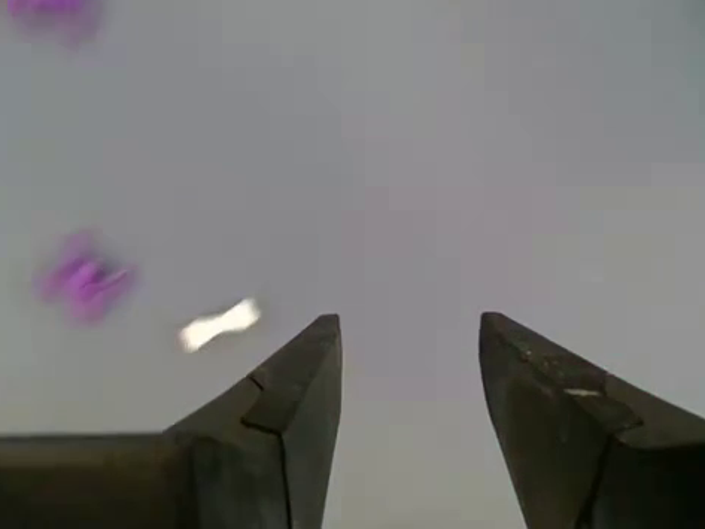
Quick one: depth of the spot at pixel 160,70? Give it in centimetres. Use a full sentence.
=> The scene depth at the spot at pixel 160,70 is 16.7 cm.
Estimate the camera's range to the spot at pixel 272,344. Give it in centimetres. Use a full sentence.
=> In camera coordinates, the spot at pixel 272,344 has a depth of 18.8 cm.
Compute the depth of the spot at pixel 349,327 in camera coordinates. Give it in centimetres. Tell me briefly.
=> The depth of the spot at pixel 349,327 is 18.9 cm.
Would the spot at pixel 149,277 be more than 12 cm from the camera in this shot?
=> Yes.
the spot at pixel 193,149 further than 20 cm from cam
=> No.
